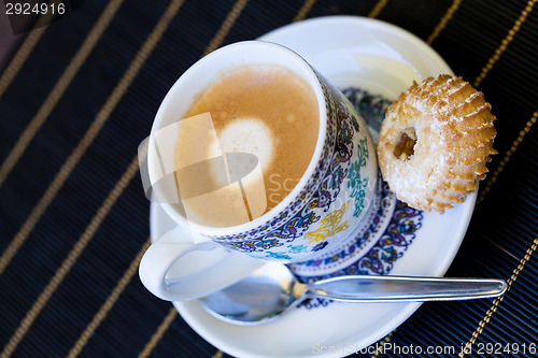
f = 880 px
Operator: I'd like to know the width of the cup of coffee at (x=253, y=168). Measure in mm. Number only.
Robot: 82
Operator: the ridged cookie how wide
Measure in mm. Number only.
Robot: 48
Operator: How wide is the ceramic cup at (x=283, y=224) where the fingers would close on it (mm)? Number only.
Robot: 77
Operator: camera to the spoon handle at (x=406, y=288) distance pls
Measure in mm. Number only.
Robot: 315
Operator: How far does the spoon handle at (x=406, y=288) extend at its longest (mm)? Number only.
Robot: 70
